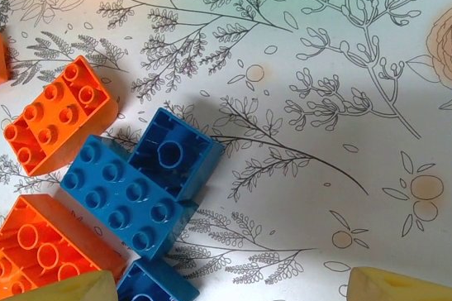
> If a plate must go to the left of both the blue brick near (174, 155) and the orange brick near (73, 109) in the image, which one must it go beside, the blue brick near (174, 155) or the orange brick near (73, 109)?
The orange brick.
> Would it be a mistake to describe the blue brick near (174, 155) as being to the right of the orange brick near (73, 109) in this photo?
No.
